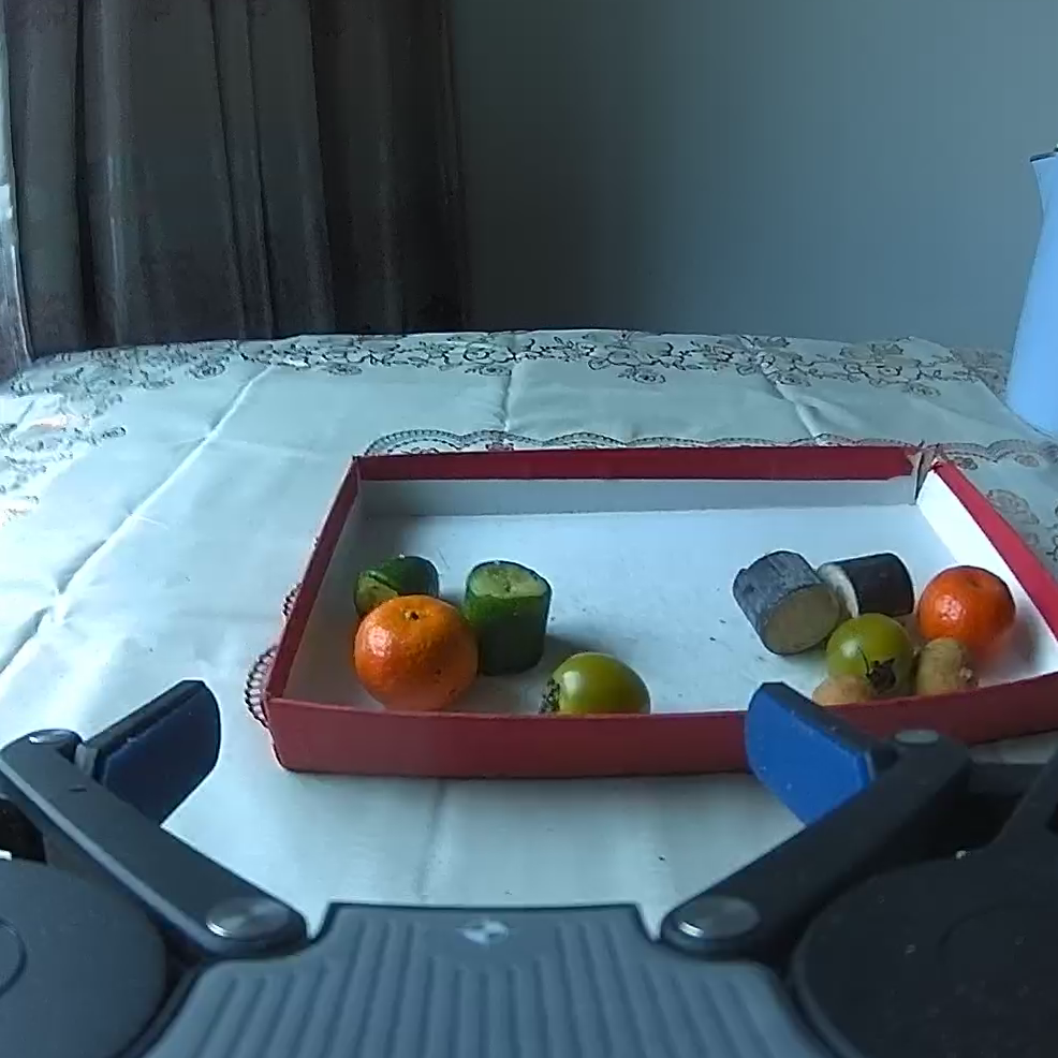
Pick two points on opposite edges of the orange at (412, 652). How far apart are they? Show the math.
Actual size ≈ 4.4 cm
Endpoints: (353, 652), (476, 652)
Size in the image = 476 - 353 = 123 px
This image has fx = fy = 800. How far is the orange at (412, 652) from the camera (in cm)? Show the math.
Distance = focal length * actual size / size in the image = 800 * 4.4 / 123 = 28.6 cm
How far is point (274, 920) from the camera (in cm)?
6.1
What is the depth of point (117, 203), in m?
0.760
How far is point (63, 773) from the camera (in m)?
0.084
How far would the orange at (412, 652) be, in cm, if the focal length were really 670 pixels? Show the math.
Distance = focal length * actual size / size in the image = 670 * 4.4 / 123 = 24.0 cm
